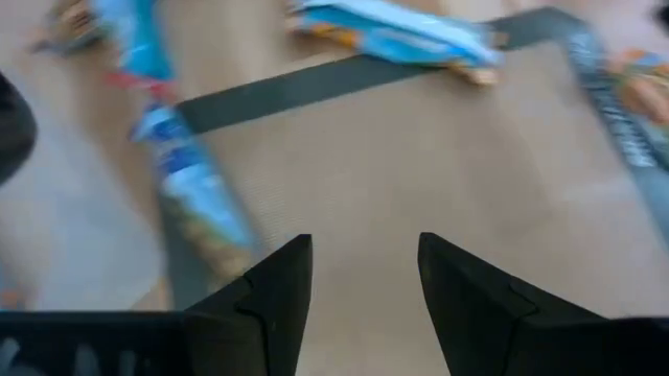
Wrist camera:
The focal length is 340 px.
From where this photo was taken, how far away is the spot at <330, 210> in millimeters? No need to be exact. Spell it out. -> Two hundred millimetres
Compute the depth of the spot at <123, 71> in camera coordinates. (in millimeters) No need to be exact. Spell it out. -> One hundred ninety-eight millimetres
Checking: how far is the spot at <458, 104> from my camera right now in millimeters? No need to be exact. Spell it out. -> Two hundred fourteen millimetres
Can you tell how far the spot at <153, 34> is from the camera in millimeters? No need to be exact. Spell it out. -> Two hundred thirteen millimetres
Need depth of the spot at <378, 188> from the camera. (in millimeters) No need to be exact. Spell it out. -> Two hundred two millimetres
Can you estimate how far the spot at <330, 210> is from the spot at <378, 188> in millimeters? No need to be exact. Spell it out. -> Thirty-one millimetres
